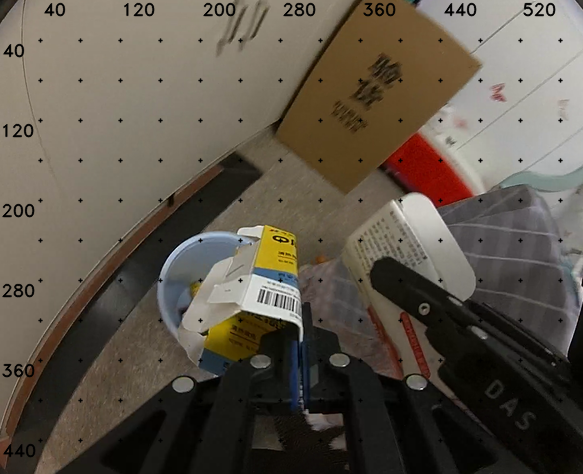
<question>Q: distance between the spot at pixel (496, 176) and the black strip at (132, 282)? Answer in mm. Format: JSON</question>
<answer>{"answer_mm": 1980}</answer>
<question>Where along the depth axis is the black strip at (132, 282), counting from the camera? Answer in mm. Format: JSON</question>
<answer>{"answer_mm": 583}</answer>
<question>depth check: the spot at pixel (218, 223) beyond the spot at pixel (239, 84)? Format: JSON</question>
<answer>{"answer": true}</answer>
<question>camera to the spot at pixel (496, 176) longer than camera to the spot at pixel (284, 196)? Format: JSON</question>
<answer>{"answer": true}</answer>
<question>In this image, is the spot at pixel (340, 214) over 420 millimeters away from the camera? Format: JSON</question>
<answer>{"answer": true}</answer>
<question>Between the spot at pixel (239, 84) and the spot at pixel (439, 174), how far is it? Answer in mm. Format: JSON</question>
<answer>{"answer_mm": 1100}</answer>
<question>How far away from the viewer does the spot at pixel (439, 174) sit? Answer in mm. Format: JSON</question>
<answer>{"answer_mm": 1126}</answer>
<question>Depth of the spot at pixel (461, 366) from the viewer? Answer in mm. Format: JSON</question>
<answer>{"answer_mm": 58}</answer>
